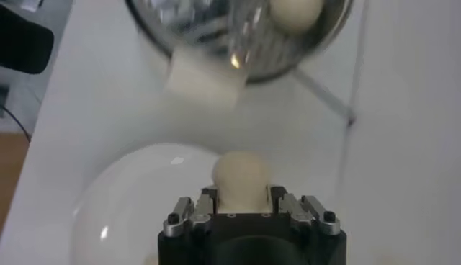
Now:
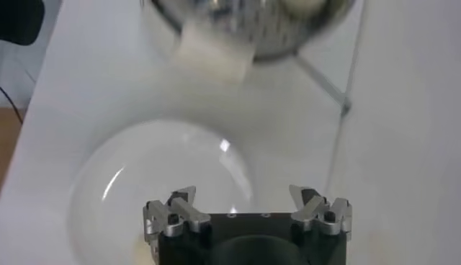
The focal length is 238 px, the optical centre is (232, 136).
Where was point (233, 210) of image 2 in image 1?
hidden
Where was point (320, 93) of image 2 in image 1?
[323, 106]
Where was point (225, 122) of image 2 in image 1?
[227, 140]
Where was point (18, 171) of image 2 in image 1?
[20, 199]
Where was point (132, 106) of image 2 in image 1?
[133, 129]
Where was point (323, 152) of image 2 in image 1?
[331, 166]
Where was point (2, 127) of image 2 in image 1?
[14, 153]
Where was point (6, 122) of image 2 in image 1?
[17, 148]
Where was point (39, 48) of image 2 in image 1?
[48, 76]
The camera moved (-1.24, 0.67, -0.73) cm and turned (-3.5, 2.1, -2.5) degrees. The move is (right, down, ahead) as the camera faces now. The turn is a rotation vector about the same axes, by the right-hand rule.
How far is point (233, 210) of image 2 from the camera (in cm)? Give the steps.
Same point in image 1: hidden, so can't triangulate
Estimated depth: about 47.6 cm
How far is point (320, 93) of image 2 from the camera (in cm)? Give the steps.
Same point in image 1: (323, 106)
Lens distortion: small
Without the rotation = (323, 106) rotated by (3.5, -2.1, 2.5) degrees = (315, 95)
Parallax in x = 315 - 320 = -5 px, too small to triangulate
Estimated depth: about 54.9 cm
